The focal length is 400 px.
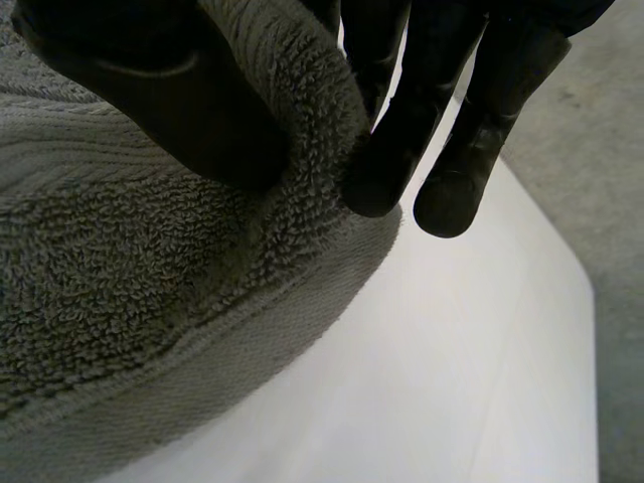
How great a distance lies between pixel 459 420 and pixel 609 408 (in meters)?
0.59

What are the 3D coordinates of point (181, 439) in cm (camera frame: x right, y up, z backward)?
(-4.5, -6.7, -13.0)

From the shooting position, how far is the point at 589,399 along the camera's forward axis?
370 mm

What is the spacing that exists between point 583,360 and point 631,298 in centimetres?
24.1

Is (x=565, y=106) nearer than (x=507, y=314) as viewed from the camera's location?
No

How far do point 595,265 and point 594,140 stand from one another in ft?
0.60

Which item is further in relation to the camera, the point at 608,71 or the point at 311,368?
the point at 608,71

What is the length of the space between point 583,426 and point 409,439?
0.777 feet

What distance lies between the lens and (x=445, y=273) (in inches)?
11.65

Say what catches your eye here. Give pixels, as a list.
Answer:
- towel (122, 262)

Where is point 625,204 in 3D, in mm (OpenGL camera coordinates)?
(409, 45, -523)

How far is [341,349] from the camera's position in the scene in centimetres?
19.5

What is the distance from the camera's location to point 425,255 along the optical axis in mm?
288

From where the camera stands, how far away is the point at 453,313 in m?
0.28

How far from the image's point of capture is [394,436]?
0.19 m

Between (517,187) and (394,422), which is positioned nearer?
(394,422)

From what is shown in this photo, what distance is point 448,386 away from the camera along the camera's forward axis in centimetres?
23.7

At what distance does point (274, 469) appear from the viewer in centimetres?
14.9
